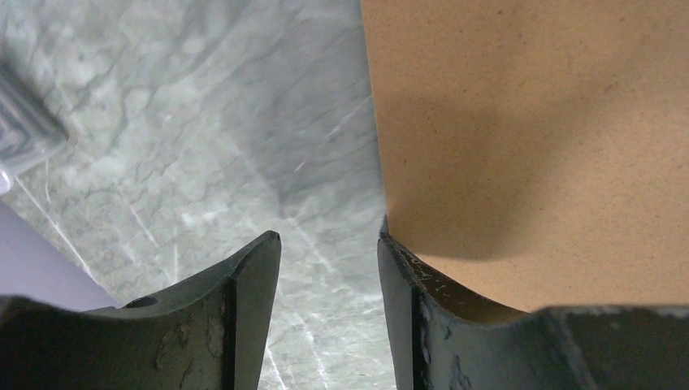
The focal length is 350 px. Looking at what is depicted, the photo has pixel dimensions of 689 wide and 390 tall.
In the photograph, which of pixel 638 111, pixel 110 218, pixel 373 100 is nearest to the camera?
pixel 638 111

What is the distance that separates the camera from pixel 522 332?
39mm

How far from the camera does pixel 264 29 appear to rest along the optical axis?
111mm

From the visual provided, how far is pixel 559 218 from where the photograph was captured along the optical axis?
4.44 inches

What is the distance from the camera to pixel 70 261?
243mm

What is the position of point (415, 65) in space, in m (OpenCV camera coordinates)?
(0.021, -0.039, 0.102)

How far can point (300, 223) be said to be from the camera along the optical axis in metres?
0.158

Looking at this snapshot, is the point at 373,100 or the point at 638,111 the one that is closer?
the point at 638,111

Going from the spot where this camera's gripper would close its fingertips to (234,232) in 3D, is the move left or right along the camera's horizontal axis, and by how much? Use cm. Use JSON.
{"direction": "left", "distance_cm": 4.8}

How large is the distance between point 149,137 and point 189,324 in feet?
0.386

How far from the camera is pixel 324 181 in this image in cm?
14.0

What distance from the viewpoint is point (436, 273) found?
0.098 metres

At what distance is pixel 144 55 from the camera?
12.8 centimetres

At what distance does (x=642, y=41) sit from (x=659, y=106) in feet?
0.056

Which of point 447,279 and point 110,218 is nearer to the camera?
point 447,279

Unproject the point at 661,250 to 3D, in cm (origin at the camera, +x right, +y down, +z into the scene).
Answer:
(9.9, 1.7, 10.8)

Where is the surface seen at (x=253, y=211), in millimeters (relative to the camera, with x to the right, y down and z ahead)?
(-42, 7, 162)

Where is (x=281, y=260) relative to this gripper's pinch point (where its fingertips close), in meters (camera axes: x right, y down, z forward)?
(-0.025, 0.015, 0.029)

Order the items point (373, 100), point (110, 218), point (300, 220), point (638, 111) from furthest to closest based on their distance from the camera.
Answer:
1. point (110, 218)
2. point (300, 220)
3. point (373, 100)
4. point (638, 111)

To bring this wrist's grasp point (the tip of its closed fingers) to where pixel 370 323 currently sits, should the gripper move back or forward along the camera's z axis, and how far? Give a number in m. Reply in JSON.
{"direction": "forward", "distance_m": 0.041}

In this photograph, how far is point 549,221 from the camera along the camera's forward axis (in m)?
0.115

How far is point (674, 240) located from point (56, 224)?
0.998 ft

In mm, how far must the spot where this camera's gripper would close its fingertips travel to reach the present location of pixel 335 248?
14

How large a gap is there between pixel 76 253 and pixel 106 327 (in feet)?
0.807

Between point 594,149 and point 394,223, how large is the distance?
2.80 inches

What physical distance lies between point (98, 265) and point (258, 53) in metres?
0.207

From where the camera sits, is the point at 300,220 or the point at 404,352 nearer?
the point at 404,352
